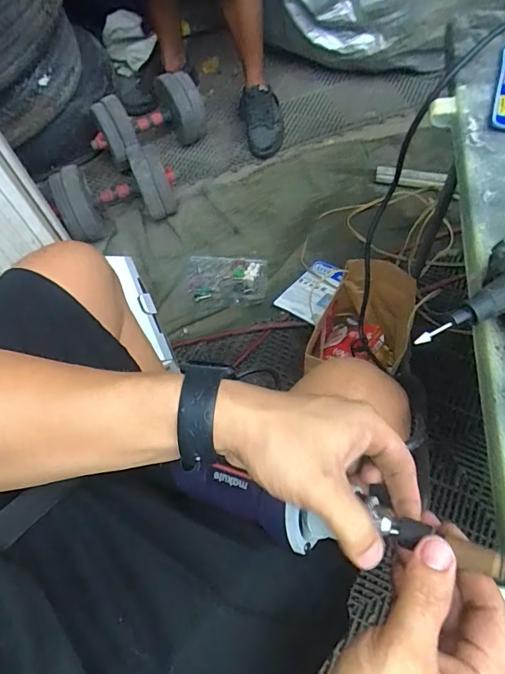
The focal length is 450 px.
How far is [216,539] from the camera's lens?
0.32 metres

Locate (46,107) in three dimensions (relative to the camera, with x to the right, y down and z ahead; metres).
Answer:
(-0.560, -0.622, 1.207)

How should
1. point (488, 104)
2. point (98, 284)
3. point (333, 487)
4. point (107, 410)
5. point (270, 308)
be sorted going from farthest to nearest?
point (270, 308) → point (98, 284) → point (488, 104) → point (107, 410) → point (333, 487)

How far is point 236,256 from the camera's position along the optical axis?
46.10 inches

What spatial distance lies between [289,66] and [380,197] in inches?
24.24

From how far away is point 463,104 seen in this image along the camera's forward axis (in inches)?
18.22

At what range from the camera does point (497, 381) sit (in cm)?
32.6

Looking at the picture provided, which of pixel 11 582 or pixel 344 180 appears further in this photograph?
pixel 344 180

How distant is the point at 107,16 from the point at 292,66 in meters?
0.65

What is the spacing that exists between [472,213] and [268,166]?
105.0cm

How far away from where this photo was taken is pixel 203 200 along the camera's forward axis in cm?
131.7

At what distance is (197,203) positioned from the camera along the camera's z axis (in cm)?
130.9

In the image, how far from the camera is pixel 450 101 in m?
0.47

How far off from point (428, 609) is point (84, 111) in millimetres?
1387

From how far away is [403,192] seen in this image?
4.074 ft

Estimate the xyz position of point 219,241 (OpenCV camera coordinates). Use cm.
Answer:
(-9.0, -25.5, 119.4)

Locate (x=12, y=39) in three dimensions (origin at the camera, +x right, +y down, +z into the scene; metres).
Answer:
(-0.549, -0.681, 1.020)

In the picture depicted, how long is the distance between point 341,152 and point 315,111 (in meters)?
0.20

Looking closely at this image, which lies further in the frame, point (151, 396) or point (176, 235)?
point (176, 235)

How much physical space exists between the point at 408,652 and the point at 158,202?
1153mm

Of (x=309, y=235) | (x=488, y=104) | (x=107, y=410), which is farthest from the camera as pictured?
(x=309, y=235)

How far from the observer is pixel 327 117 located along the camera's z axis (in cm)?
145.3

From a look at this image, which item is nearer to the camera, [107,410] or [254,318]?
[107,410]
